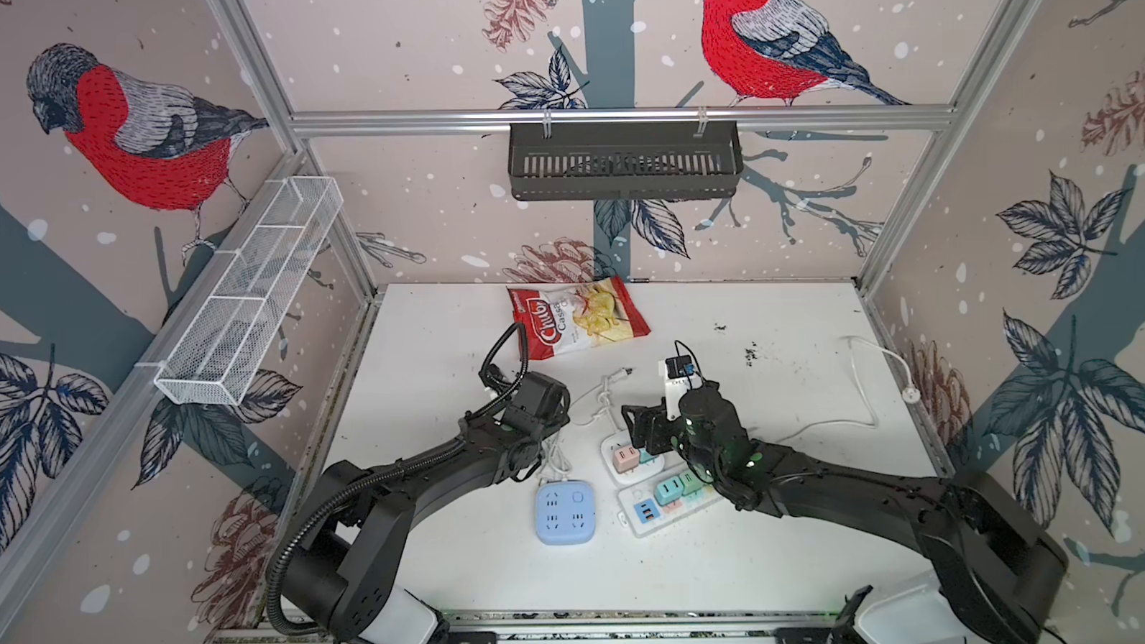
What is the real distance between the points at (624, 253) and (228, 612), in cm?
97.6
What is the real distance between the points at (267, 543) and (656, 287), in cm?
91.6
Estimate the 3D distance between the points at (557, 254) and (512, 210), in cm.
15.3
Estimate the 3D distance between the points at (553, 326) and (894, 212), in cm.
76.5
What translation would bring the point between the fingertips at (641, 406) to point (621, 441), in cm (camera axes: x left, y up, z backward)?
2.9, -7.5, -7.7
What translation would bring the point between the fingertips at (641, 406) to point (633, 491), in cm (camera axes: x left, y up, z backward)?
1.2, -14.7, -1.7
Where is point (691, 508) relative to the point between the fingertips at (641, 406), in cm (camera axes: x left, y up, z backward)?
-8.2, -16.9, 0.0
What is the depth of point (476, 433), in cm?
64.2
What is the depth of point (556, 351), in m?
1.088
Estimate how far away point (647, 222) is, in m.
1.158
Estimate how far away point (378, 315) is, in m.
1.198
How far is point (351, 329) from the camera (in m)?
1.221
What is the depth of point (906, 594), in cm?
56.7
